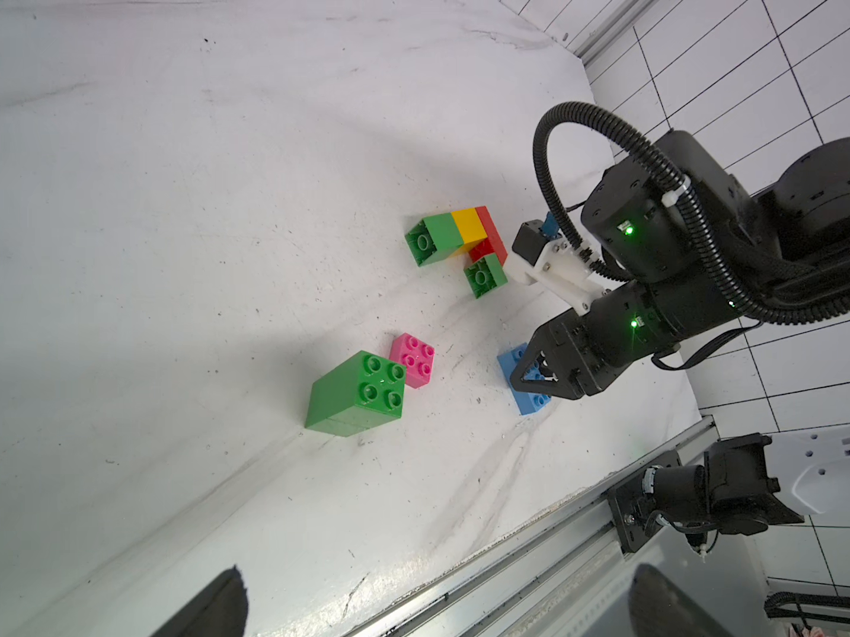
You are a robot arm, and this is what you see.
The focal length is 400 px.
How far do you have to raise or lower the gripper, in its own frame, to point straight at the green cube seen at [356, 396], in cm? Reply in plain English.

Move 3 cm down.

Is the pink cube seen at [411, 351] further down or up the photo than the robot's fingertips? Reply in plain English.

In the photo, the pink cube seen at [411, 351] appears further up.

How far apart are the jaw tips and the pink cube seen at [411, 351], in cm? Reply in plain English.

I'd put it at 23 cm.

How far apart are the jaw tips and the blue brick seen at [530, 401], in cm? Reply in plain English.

I'd put it at 33 cm.

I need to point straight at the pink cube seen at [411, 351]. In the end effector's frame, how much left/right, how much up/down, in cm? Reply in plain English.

It's 1 cm left and 5 cm down in the gripper's frame.

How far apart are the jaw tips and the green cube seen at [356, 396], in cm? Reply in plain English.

I'd put it at 13 cm.

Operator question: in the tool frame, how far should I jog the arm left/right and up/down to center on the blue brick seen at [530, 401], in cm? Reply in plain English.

It's 11 cm right and 13 cm down.

